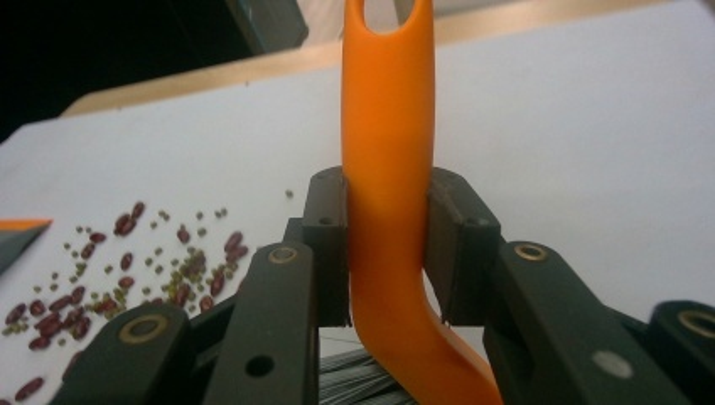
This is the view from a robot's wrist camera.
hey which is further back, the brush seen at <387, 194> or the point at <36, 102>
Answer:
the point at <36, 102>
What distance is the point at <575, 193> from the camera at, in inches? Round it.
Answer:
approximately 8in
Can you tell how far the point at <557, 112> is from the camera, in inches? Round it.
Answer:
approximately 9in
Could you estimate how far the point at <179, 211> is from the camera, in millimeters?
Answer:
approximately 293mm
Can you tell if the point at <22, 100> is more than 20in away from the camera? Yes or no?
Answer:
yes
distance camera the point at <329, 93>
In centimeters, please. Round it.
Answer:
approximately 34cm
